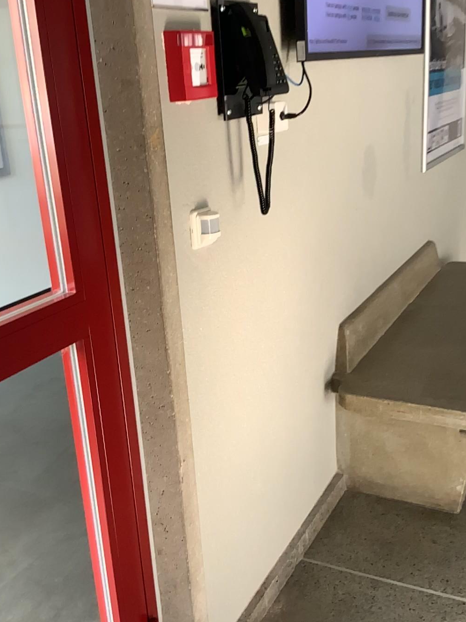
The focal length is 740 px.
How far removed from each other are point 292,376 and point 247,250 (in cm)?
52

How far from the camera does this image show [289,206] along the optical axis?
2.12 metres

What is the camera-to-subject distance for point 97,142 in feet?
4.61

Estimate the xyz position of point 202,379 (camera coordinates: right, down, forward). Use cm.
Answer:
(-7, 16, 176)

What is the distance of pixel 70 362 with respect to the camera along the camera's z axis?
1417 millimetres

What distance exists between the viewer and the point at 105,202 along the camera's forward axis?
145 cm

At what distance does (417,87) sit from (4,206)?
2.79 metres

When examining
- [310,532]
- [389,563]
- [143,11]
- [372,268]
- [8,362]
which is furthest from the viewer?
[372,268]

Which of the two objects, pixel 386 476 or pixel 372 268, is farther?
pixel 372 268

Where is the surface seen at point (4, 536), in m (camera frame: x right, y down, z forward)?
(-0.78, 0.76, 2.57)

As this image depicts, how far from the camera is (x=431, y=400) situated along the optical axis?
2.31m

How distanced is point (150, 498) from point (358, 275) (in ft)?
4.59

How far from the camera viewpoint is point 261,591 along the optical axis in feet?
7.10

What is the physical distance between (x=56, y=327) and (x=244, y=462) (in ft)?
2.75

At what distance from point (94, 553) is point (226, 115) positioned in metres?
0.99

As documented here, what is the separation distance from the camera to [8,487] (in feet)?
9.43

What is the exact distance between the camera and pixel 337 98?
240 centimetres

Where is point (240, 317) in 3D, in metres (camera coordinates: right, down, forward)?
(0.02, 0.02, 1.91)

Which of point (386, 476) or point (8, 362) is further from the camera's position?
point (386, 476)

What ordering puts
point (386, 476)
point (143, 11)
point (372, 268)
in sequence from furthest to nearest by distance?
point (372, 268) > point (386, 476) > point (143, 11)

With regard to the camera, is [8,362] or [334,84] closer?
[8,362]

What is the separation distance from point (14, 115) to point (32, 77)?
12.0 ft

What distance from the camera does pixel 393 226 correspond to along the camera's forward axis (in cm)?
311
